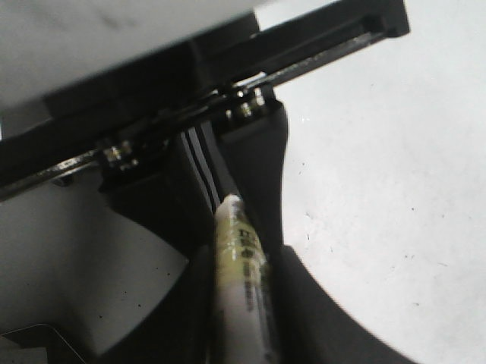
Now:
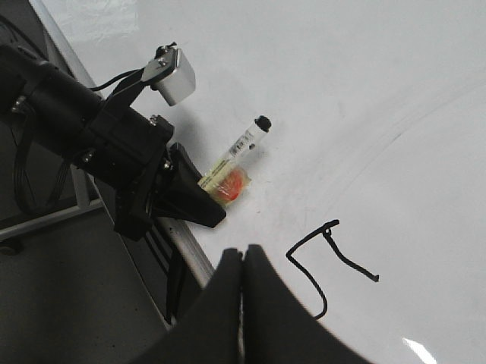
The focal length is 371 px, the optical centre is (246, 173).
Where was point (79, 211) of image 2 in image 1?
hidden
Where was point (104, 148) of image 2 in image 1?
moved
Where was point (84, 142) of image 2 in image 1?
moved
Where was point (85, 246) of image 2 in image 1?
hidden
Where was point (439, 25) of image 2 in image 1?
out of view
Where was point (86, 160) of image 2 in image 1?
moved
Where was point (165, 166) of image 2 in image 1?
moved
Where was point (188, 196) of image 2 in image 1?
moved
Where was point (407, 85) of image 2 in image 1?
out of view
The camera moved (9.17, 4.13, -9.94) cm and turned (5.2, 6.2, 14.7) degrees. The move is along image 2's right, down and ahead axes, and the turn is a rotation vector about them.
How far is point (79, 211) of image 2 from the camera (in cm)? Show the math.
Match in image 1: hidden, so can't triangulate
Depth by eye ≈ 134.3 cm
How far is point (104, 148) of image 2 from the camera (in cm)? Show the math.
Match in image 1: it moved, so can't triangulate
Depth by eye ≈ 27.5 cm
